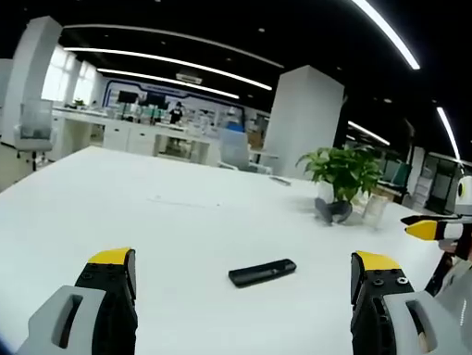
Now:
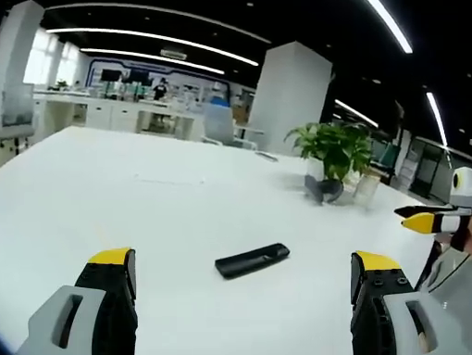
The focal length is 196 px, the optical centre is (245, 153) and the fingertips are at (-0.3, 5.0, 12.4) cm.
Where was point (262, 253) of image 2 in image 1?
[271, 267]
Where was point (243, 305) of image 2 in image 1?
[251, 311]
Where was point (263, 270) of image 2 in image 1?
[271, 282]
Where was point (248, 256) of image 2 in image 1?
[258, 269]
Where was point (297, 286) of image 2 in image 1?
[302, 297]
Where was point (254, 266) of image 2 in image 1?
[263, 278]
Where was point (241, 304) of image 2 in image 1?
[248, 310]
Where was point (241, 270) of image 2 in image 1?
[251, 281]
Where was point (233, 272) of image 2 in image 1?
[244, 282]
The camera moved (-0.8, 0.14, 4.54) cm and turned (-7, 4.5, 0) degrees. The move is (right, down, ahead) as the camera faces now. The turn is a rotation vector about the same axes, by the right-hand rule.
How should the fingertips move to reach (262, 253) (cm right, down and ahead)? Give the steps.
Match in image 1: (271, 267)
Lens distortion: too large to triangulate
Depth ≈ 32.5 cm
Right of the camera ≈ 3.0 cm
Down from the camera ≈ 18.2 cm
From the fingertips = (right, down, depth) - fingertips = (3.0, 18.2, 32.5) - (-0.3, 5.0, 12.4) = (3.3, 13.2, 20.1) cm
If I closed now, would that point be between the fingertips? no
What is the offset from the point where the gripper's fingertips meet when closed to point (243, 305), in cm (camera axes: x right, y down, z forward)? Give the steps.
Match in image 1: (251, 311)
Lens distortion: too large to triangulate
Depth ≈ 21.6 cm
Right of the camera ≈ -0.3 cm
Down from the camera ≈ 21.3 cm
From the fingertips = (right, down, depth) - fingertips = (-0.3, 21.3, 21.6) - (-0.3, 5.0, 12.4) = (0.0, 16.3, 9.2) cm
If I closed now, would that point be between the fingertips? no
